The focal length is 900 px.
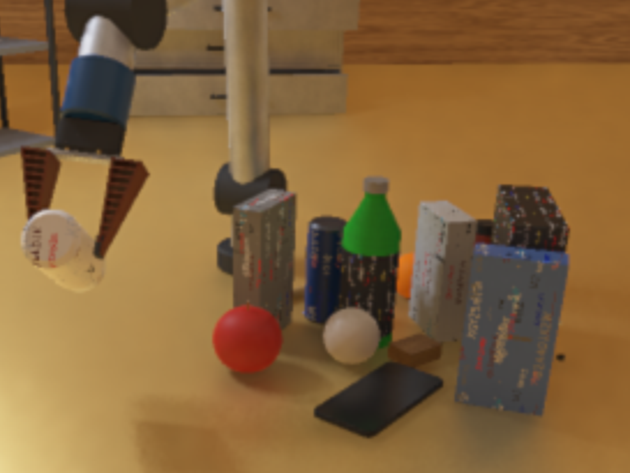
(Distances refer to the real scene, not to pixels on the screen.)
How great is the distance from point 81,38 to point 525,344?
58.4cm

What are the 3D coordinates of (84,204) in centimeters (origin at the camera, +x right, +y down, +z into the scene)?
(-42.3, -5.9, 164.5)

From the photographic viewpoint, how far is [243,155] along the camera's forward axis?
128.2 centimetres

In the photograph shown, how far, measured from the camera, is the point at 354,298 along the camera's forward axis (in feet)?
3.589

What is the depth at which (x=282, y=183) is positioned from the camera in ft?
4.378

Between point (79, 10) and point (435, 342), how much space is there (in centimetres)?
55.4

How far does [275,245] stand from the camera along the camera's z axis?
3.584ft

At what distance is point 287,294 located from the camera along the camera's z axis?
1148 mm

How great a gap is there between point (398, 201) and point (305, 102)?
2.663ft

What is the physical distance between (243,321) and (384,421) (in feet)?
0.645

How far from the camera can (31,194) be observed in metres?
0.947

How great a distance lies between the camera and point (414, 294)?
119.3cm

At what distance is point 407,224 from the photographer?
1.603 metres

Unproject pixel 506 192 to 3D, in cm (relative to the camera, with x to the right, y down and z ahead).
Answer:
(22.3, -5.0, 107.4)

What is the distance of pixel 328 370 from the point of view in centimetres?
105.2

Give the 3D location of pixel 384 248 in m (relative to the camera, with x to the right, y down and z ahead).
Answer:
(0.081, 0.014, 1.070)
